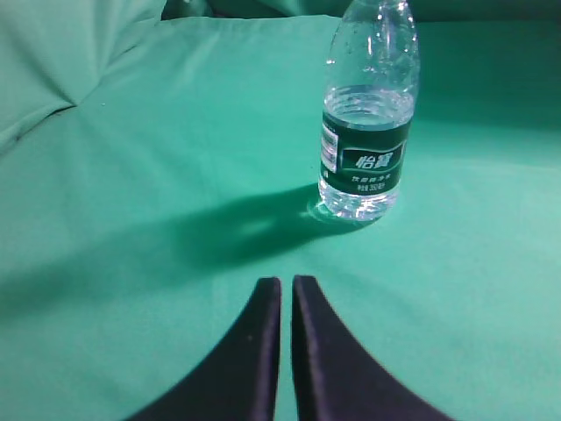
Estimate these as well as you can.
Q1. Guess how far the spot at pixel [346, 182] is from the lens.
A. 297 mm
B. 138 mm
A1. A. 297 mm

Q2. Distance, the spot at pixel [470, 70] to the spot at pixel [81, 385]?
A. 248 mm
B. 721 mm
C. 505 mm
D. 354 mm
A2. C. 505 mm

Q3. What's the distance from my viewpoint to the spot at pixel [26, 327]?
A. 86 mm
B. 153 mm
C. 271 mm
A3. C. 271 mm

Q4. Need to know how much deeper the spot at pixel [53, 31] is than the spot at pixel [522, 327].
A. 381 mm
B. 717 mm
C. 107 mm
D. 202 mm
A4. D. 202 mm

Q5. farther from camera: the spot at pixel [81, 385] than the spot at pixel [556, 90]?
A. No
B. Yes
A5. A. No

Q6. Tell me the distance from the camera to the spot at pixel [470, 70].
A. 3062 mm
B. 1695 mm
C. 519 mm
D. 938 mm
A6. C. 519 mm

